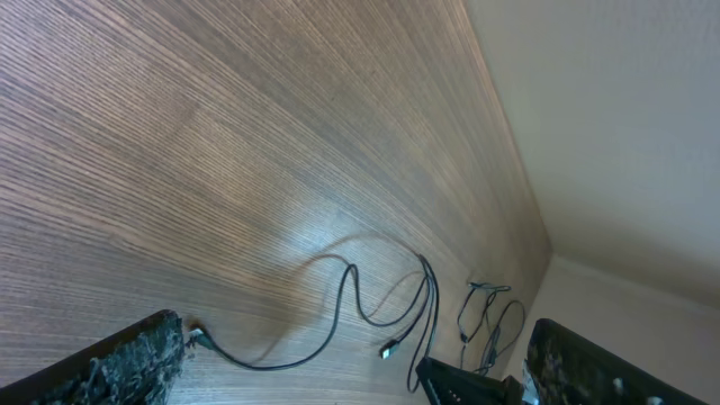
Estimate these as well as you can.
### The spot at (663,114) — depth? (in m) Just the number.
0.435

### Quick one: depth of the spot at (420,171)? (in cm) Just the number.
44.1

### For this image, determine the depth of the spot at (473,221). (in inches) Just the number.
23.4

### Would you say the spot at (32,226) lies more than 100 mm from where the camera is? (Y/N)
Y

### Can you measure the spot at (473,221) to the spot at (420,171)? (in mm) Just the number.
202

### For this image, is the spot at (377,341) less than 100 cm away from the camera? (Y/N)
Y

